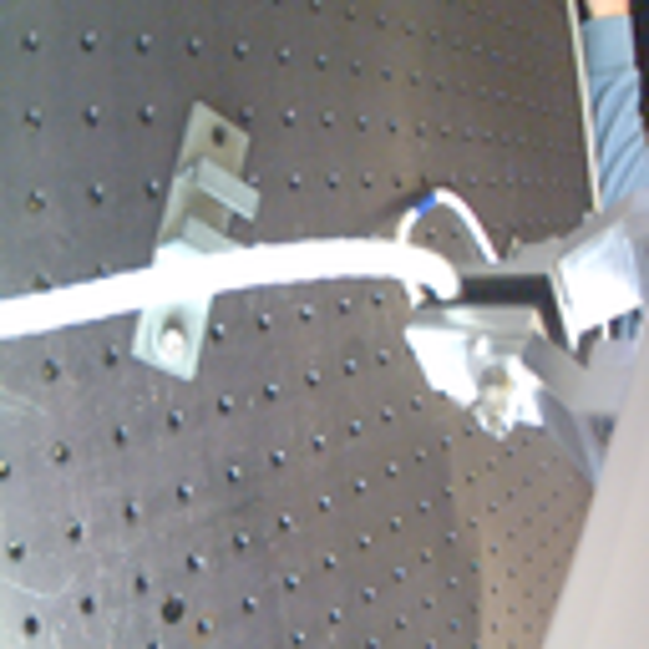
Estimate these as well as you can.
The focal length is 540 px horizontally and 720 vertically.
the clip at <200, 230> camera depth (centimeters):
21.1
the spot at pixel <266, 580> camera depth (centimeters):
25.7
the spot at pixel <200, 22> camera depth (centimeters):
23.9
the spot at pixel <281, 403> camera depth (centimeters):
26.5
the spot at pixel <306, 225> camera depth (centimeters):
27.6
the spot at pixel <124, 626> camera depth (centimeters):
21.1
